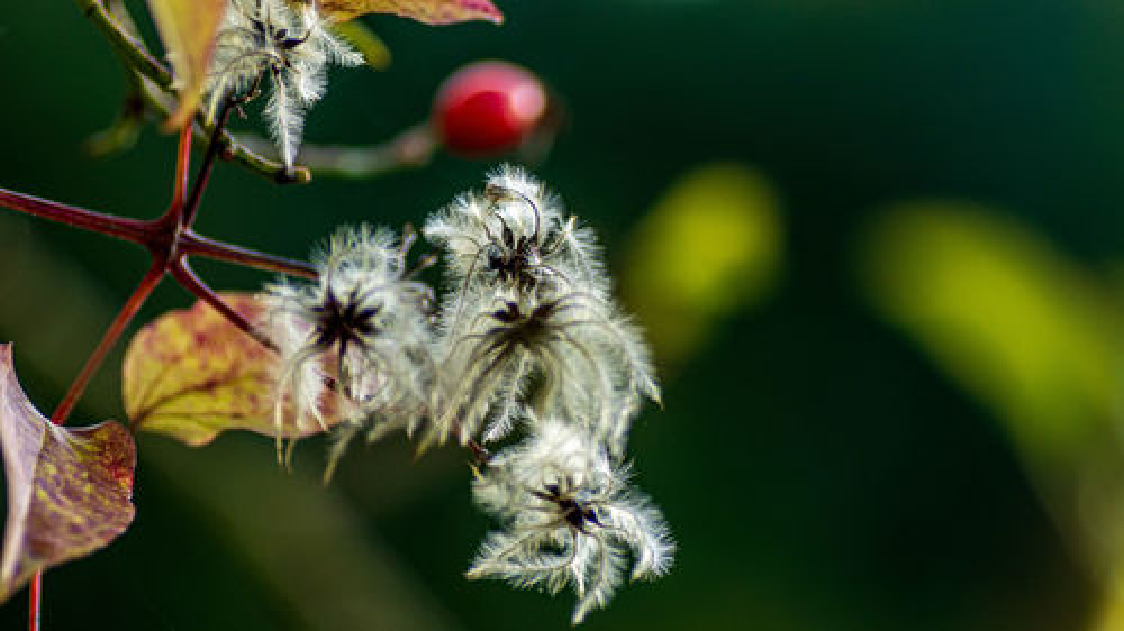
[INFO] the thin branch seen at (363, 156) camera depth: 26.1 centimetres
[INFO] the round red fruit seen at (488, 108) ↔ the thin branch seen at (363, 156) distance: 2.3 centimetres
